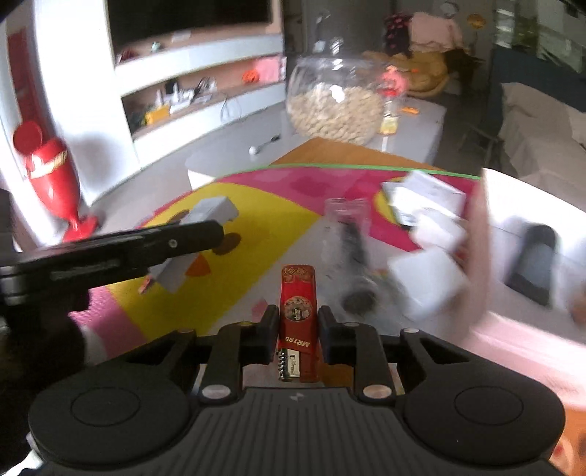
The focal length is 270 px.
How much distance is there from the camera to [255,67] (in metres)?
2.288

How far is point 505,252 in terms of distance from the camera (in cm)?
22.5

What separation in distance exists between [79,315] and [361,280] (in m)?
0.268

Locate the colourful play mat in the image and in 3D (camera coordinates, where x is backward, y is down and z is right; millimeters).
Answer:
(278, 216), at (-281, -32, -19)

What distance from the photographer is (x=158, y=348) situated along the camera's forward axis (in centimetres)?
7.6

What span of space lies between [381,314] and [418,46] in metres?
2.535

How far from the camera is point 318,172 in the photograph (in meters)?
0.348

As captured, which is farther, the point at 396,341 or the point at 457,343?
the point at 457,343

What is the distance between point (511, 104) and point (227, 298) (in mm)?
2094

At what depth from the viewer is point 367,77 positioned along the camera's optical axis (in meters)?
0.593

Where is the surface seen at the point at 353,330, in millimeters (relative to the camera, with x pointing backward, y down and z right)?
(-94, 30, 20)

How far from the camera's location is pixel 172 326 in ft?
0.636

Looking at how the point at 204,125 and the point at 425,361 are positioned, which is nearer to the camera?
the point at 425,361

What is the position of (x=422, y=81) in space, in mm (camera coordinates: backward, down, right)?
(-1540, -1189, 895)

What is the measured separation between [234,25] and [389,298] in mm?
2585

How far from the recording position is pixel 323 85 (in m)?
0.604

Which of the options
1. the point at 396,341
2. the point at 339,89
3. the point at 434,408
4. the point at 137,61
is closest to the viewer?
the point at 434,408

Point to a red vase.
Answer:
(55, 176)

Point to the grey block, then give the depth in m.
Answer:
(214, 211), 0.181 m

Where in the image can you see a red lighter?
(297, 293)

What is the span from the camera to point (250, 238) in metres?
0.259
